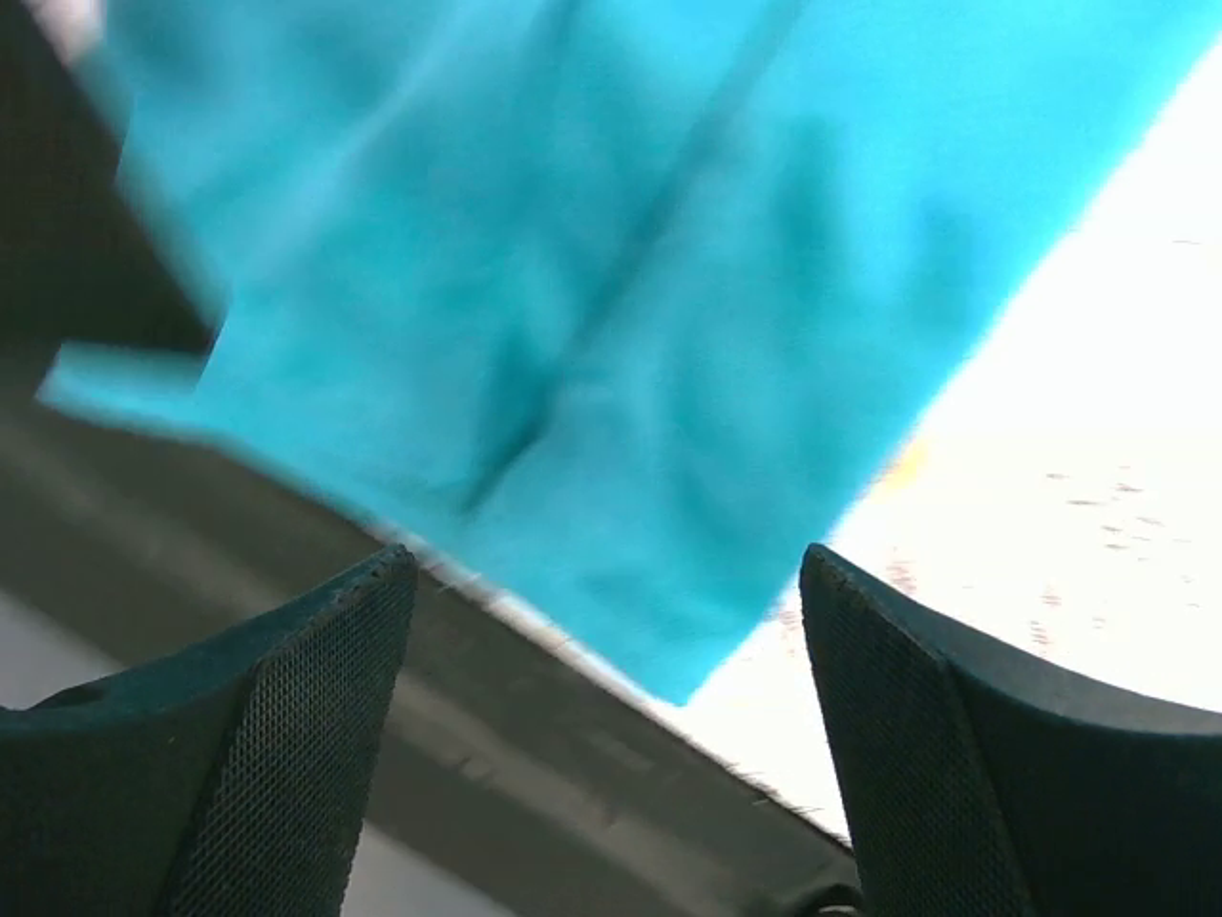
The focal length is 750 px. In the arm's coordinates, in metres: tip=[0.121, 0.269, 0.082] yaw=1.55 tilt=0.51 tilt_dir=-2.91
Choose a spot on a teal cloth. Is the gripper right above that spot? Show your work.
Teal cloth: pixel (592, 287)
Where the gripper would land: (641, 444)
Gap right in the image ≈ -0.014 m
Gap up in the image ≈ 0.043 m
Image right, in the arm's axes = (cos(yaw), sin(yaw)) = (cos(1.55), sin(1.55)) = (0.021, 1.000)
Image up, in the arm's axes = (-sin(yaw), cos(yaw)) = (-1.000, 0.021)
Move = gap right * image right + gap up * image up = -0.014 * (0.021, 1.000) + 0.043 * (-1.000, 0.021) = (-0.043, -0.013) m
Goal = tip + move = (0.121, 0.269) + (-0.043, -0.013) = (0.078, 0.256) m
Length of the move = sqrt((-0.043)^2 + (-0.013)^2) = 0.045 m
Lined up (within 0.02 m)? 0.045 >= 0.02, so no
